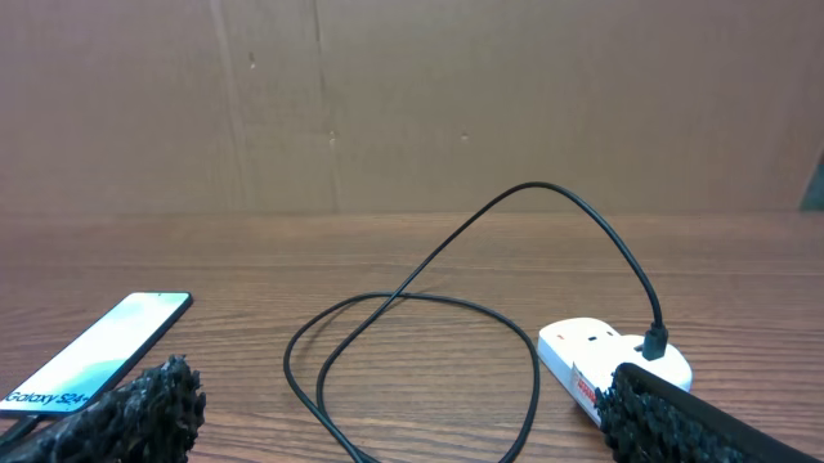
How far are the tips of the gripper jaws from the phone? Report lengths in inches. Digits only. 15.3
